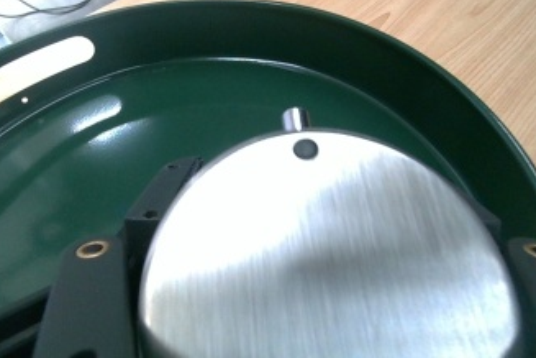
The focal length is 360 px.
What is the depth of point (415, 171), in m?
0.072
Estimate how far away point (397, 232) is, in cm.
6.5
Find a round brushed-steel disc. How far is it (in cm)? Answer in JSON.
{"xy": [325, 257], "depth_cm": 6.3}
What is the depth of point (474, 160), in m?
0.164
